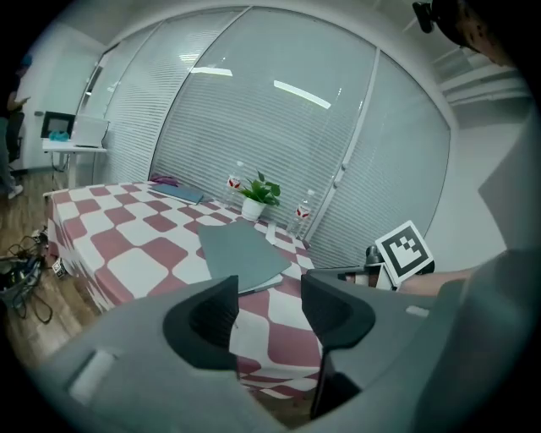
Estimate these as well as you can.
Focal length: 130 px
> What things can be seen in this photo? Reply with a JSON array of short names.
["gripper", "table", "checkered tablecloth", "potted plant", "bottles", "grey flat item", "dark blue-grey flat item", "window blinds", "black and white square marker", "cables", "person", "white desk"]
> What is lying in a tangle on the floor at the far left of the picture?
black cables
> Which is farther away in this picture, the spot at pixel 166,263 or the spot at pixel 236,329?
The more distant is the spot at pixel 166,263.
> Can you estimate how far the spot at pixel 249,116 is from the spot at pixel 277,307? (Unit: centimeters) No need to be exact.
Estimated: 78 cm.
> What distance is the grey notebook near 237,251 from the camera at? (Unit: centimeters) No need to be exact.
Its depth is about 27 cm.
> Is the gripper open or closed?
The gripper is open.
